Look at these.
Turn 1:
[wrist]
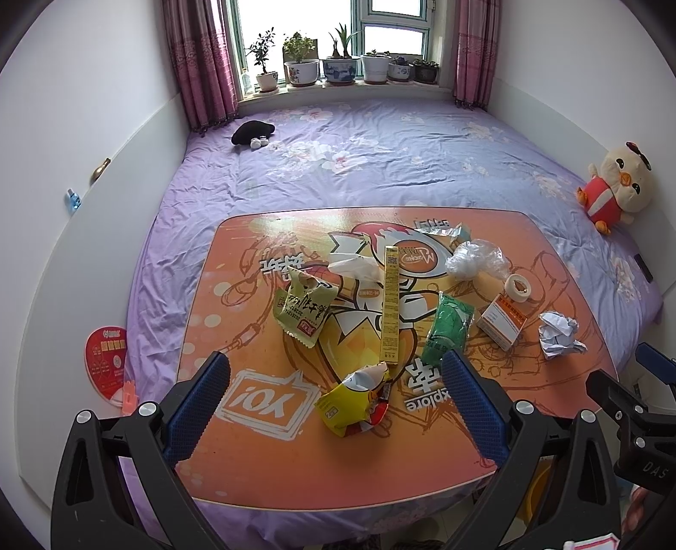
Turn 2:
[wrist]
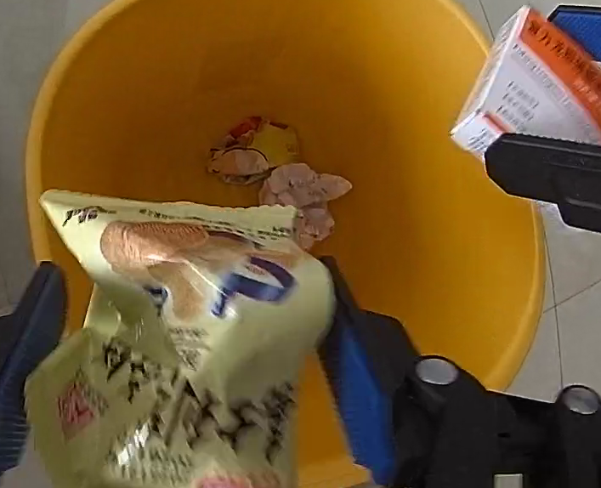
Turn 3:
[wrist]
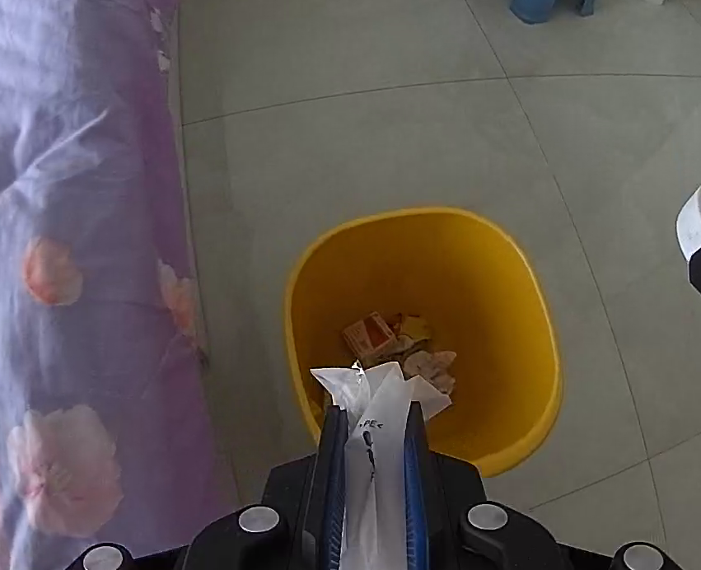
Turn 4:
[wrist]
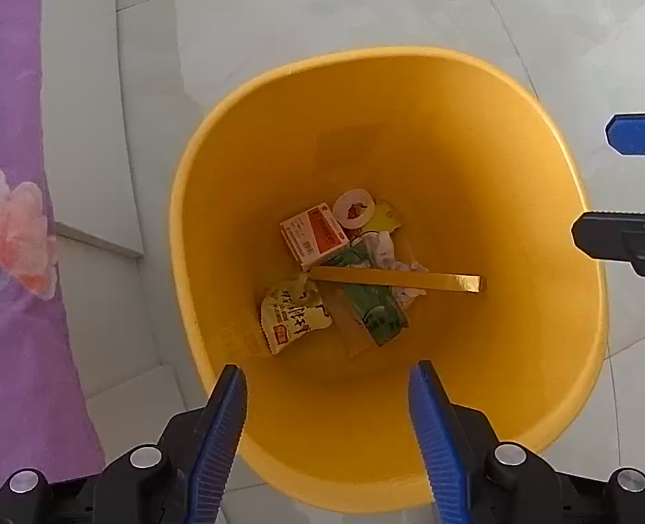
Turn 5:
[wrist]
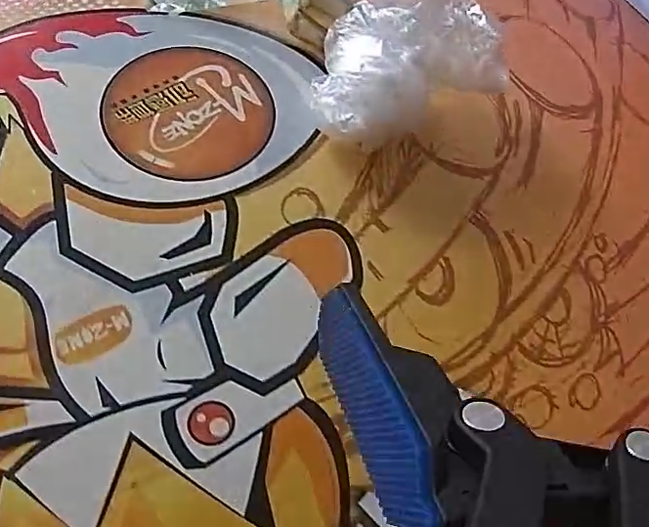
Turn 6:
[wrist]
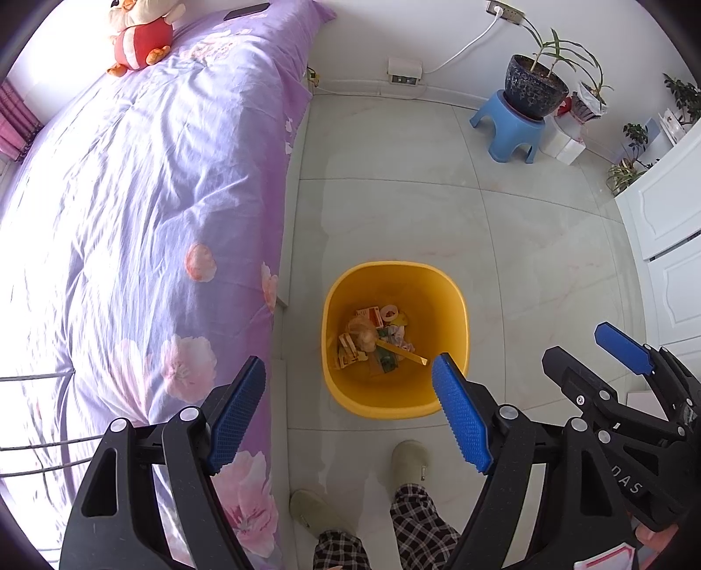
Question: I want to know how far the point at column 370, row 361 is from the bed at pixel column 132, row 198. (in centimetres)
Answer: Approximately 54.0 centimetres.

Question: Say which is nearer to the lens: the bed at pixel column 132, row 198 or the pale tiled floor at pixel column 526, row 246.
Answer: The bed is nearer.

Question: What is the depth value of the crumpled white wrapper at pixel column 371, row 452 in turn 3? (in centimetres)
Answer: It's roughly 10.9 centimetres from the lens.

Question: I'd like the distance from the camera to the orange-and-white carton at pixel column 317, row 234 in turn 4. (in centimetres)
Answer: Depth: 38.5 centimetres.

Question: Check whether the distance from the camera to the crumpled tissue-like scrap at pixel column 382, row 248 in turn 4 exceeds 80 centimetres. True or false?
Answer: false

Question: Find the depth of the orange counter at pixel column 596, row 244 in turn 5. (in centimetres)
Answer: I'd estimate 22.9 centimetres.

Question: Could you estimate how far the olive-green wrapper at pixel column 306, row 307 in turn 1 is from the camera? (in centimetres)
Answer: Maybe 23.5 centimetres.

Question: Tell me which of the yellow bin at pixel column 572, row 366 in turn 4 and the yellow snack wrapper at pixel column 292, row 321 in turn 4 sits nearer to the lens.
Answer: The yellow bin is nearer the lens.

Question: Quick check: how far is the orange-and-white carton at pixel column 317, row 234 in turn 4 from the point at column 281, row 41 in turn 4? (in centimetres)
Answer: 37.8 centimetres or so.

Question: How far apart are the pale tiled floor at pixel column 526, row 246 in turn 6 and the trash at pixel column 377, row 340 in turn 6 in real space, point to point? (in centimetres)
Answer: Best guess: 69.2 centimetres.

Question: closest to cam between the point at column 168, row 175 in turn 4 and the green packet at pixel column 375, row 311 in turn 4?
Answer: The green packet at pixel column 375, row 311 in turn 4 is the nearer one.

